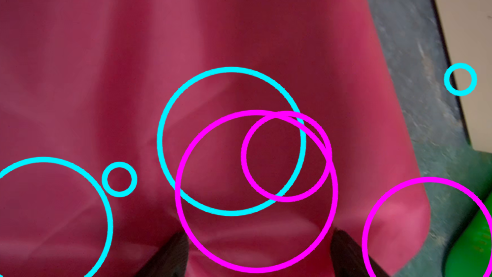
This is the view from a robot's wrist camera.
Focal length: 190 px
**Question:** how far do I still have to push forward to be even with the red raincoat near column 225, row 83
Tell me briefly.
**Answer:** It's 3.3 centimetres.

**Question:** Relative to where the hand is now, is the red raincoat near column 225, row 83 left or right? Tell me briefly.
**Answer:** left

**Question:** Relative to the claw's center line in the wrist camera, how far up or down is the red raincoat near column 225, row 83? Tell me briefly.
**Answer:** A correction of 6.6 centimetres up.

